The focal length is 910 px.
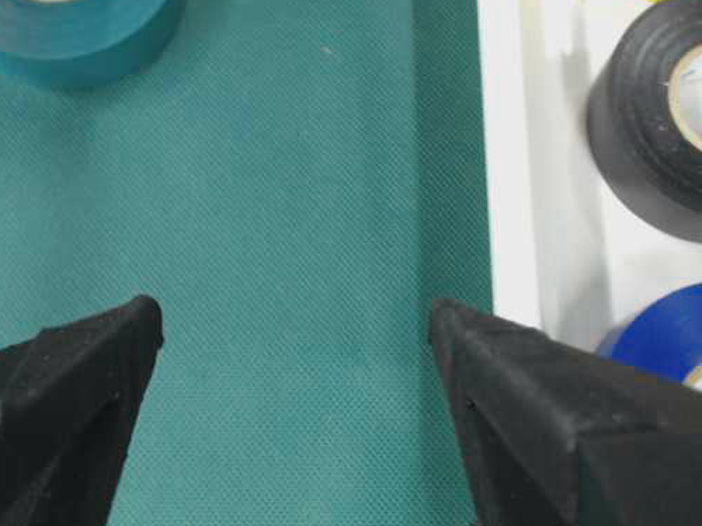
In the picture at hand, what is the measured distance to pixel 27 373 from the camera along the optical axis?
107 mm

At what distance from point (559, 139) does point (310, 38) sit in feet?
0.258

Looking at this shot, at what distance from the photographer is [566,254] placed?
0.256 metres

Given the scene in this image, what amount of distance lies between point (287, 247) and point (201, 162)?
1.39 inches

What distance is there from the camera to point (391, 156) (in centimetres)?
26.4

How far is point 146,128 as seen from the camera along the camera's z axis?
0.262 metres

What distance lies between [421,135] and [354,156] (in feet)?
0.068

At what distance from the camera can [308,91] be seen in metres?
0.268

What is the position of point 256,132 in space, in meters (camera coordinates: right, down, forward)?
(-0.027, -0.038, 0.264)

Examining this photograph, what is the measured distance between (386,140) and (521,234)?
0.067 m

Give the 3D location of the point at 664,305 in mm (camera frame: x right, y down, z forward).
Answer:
(79, 11, 234)

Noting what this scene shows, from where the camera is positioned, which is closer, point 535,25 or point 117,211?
point 117,211

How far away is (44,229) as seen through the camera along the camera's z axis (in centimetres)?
25.2

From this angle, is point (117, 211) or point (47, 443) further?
point (117, 211)

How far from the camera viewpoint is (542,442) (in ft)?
0.336

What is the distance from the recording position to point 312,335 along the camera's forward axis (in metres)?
0.248

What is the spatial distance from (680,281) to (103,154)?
166 millimetres

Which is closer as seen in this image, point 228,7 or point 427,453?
point 427,453

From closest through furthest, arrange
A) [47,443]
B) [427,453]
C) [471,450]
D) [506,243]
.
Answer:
[47,443] < [471,450] < [506,243] < [427,453]

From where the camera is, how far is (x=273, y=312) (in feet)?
0.818

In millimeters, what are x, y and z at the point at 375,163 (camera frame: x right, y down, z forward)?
(7, -29, 263)

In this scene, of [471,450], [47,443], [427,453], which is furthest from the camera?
[427,453]

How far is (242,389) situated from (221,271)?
0.033 metres
